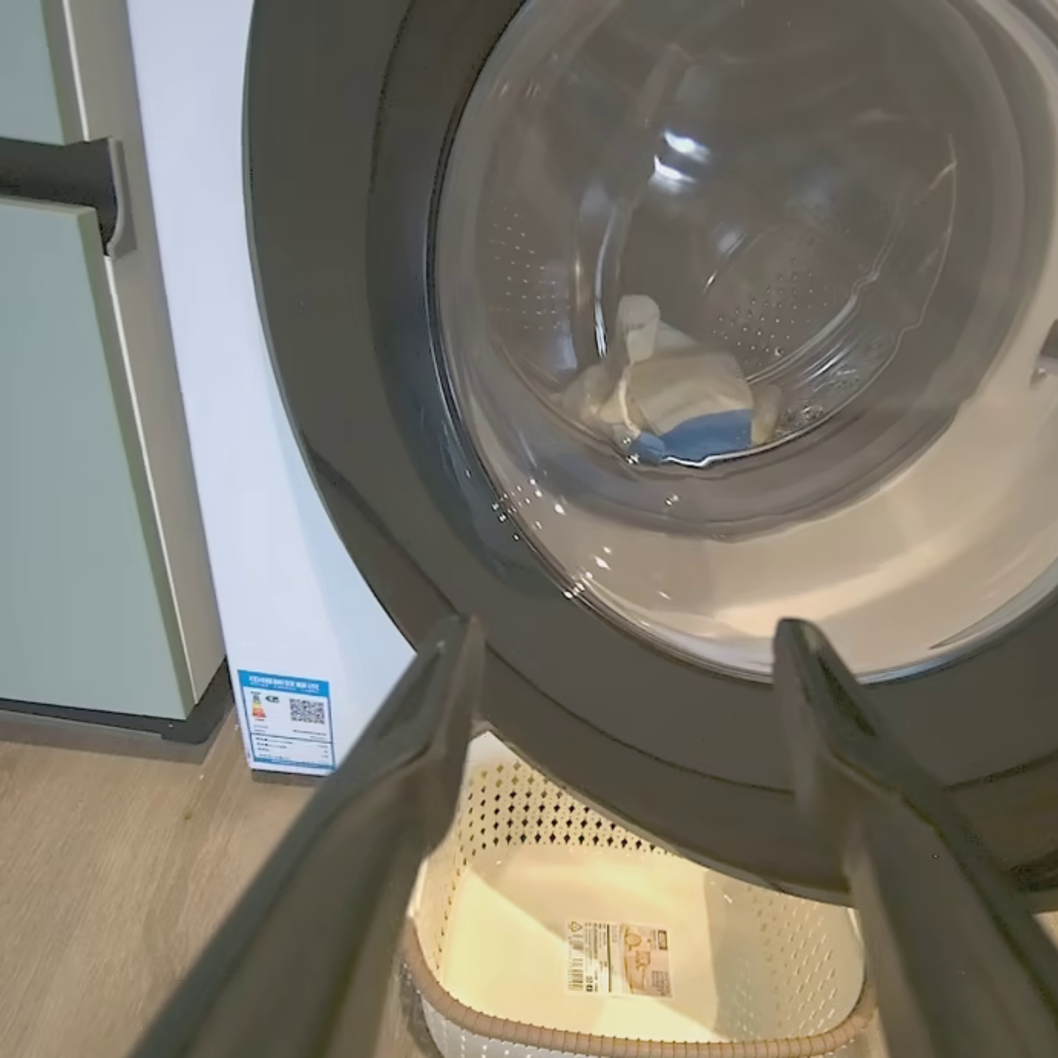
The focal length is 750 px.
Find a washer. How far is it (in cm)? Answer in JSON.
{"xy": [854, 181], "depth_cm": 37.5}
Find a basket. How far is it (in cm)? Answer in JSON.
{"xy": [629, 979], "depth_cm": 54.9}
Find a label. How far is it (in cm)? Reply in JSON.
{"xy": [289, 703], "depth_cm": 57.5}
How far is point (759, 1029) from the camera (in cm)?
52.8
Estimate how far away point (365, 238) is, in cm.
35.1
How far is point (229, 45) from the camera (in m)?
0.338
